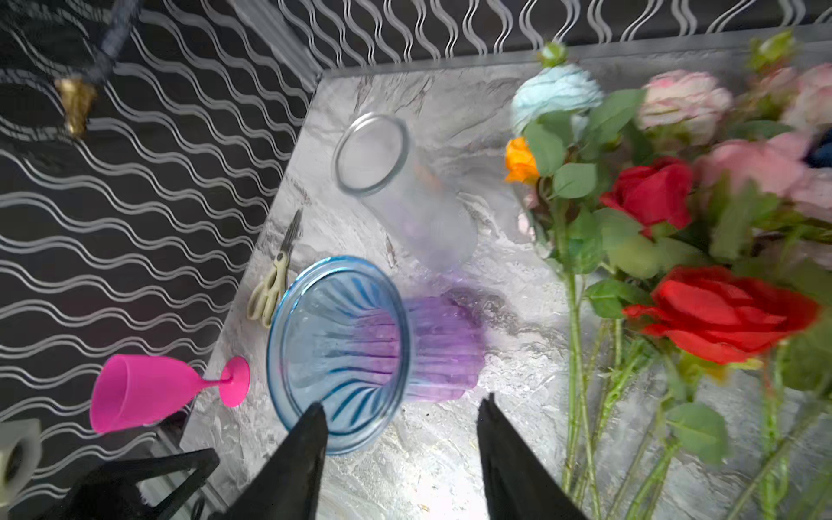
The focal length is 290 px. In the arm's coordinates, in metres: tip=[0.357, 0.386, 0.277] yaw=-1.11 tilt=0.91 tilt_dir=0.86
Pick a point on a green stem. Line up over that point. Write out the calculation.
Green stem: at (654, 481)
Going straight down, the gripper lands at: (505, 379)
Error right in the picture ≈ 0.112 m
Error up in the picture ≈ -0.071 m
Picture right, in the arm's axes = (cos(yaw), sin(yaw)) = (cos(-1.11), sin(-1.11)) = (0.445, -0.896)
Picture up, in the arm's axes = (-sin(yaw), cos(yaw)) = (0.896, 0.445)
Move = error right × picture right + error up × picture up = 0.112 × (0.445, -0.896) + (-0.071) × (0.896, 0.445) = (-0.014, -0.132) m
Target = tip + move = (0.357, 0.386) + (-0.014, -0.132) = (0.343, 0.254) m
Length of the move = √((-0.014)² + (-0.132)²) = 0.133 m
Lined up before moving (within 0.02 m)? 0.133 ≥ 0.02, so no
